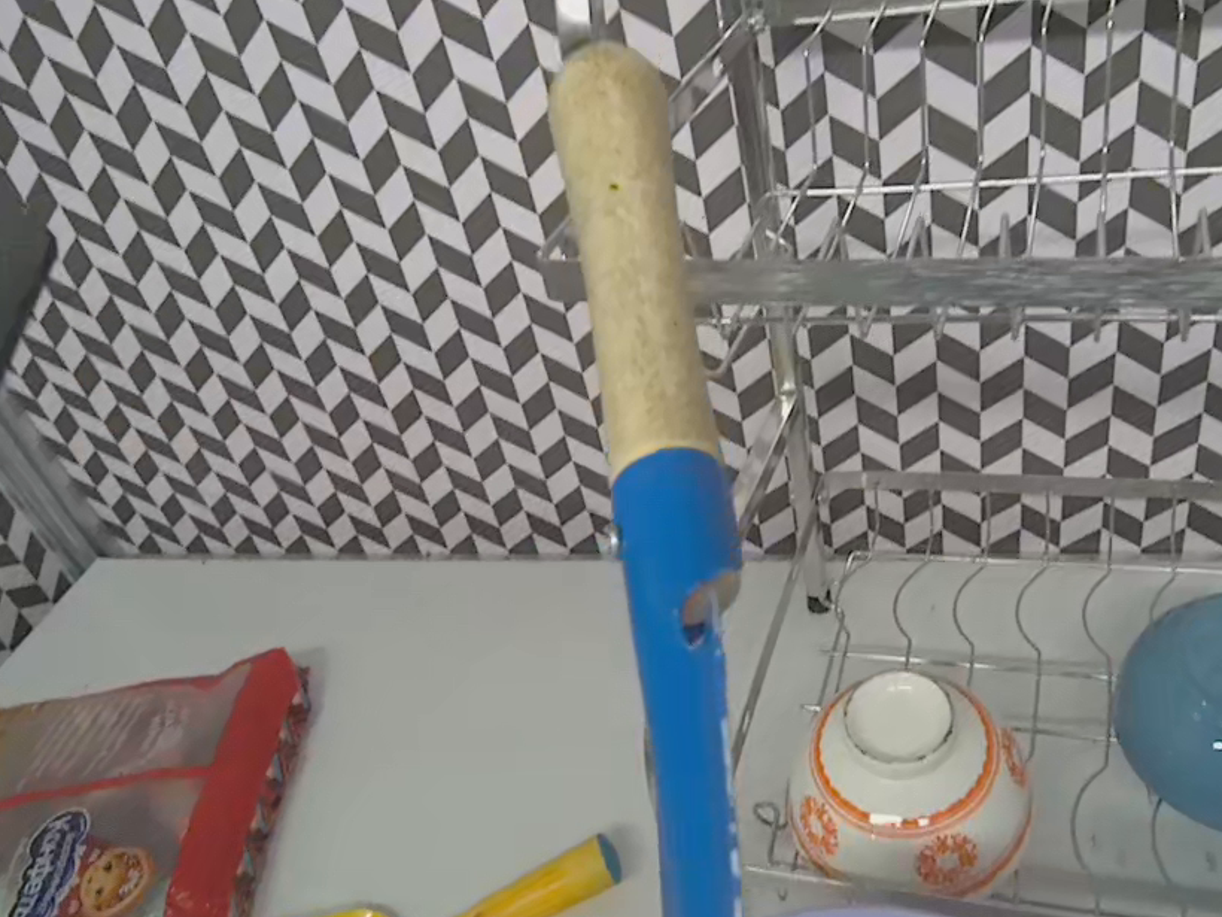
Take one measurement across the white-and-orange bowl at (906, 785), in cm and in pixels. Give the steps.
Actual span ≈ 9.6 cm
Edges: (804, 760), (1031, 803)
Span in pixels = √((1031 − 804)² + (803 − 760)²) = 231 px
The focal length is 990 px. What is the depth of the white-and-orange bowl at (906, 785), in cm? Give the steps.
Distance = focal length × actual span ÷ span in pixels = 990 × 9.6 ÷ 231 = 41.1 cm
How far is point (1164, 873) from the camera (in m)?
0.469
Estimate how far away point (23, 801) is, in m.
0.575
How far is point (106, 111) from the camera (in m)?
0.586
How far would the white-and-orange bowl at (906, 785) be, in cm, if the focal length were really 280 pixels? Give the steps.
Distance = focal length × actual span ÷ span in pixels = 280 × 9.6 ÷ 231 = 11.6 cm
